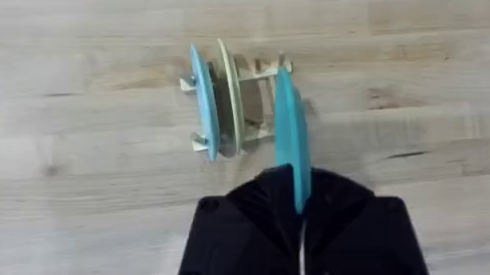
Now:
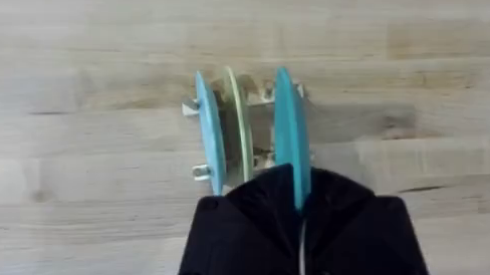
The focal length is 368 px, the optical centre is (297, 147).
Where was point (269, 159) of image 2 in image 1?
[262, 129]
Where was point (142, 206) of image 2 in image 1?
[146, 177]
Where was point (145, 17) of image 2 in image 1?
[144, 5]
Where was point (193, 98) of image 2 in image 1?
[190, 76]
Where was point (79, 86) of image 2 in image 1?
[86, 70]
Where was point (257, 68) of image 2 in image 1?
[248, 47]
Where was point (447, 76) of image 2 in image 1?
[426, 49]
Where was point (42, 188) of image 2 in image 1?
[54, 163]
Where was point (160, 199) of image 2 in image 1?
[162, 170]
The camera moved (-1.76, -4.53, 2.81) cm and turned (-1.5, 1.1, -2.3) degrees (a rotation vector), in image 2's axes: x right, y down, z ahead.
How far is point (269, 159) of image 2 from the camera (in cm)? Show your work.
In image 1: (262, 129)
Lens distortion: small
Corrected for the turn = (262, 129) rotated by (1.5, -1.1, 2.3) degrees = (256, 118)
Parallax in y = 118 - 159 = -41 px
Pixels from centre = 118 - 147 = -29 px
Depth = (focal length * move down - pixels from centre * move ahead) / parallax = (368 * (-4.53) - (-29) * 2.81) / (-41) = (-1667.04 - (-81.49)) / (-41) = -1585.55 / (-41) = 38.7 cm
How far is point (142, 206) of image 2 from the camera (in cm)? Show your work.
In image 1: (146, 177)
Lens distortion: small
Corrected for the turn = (146, 177) rotated by (1.5, -1.1, 2.3) degrees = (137, 161)
Parallax in y = 161 - 206 = -45 px
Pixels from centre = 161 - 147 = 14 px
Depth = (focal length * move down - pixels from centre * move ahead) / parallax = (368 * (-4.53) - 14 * 2.81) / (-45) = (-1667.04 - 39.34) / (-45) = -1706.38 / (-45) = 37.9 cm
